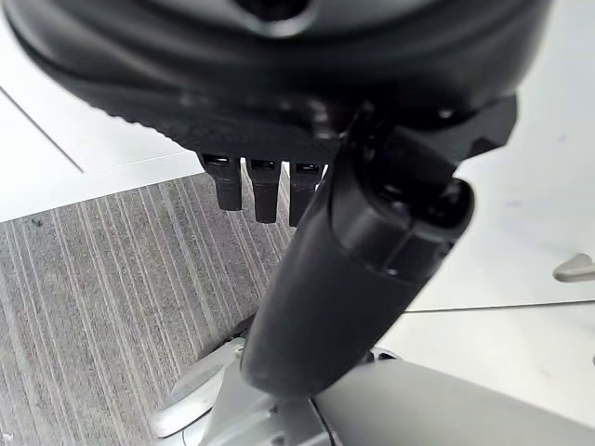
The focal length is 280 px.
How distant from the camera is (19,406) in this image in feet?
1.597

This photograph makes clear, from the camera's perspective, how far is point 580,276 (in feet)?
0.535

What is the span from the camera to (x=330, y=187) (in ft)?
0.184

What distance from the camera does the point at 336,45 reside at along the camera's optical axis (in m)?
0.043

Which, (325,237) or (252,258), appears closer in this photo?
(325,237)

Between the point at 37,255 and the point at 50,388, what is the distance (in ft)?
0.817

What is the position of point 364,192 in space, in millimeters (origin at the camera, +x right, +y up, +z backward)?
(10, 7, -51)

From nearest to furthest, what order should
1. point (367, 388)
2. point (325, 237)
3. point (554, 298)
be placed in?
point (325, 237), point (367, 388), point (554, 298)

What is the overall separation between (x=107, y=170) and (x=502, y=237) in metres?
0.615

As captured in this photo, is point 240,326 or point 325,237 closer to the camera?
point 325,237

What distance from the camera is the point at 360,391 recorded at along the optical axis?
0.079m

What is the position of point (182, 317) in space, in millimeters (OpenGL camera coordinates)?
(-260, -170, -574)

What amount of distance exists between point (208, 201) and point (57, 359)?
0.406 meters

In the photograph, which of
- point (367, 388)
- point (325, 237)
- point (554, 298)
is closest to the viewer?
point (325, 237)

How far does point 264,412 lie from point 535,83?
213 mm

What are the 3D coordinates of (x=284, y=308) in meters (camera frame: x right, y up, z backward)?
(-0.006, -0.018, -0.069)

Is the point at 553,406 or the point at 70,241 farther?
the point at 70,241

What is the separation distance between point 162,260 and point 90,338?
0.616 feet

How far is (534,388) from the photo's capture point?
235 millimetres

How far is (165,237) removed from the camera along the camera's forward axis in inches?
23.64

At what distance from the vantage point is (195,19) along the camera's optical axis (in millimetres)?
42

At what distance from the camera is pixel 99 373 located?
1.728 ft

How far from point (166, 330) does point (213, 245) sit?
190mm
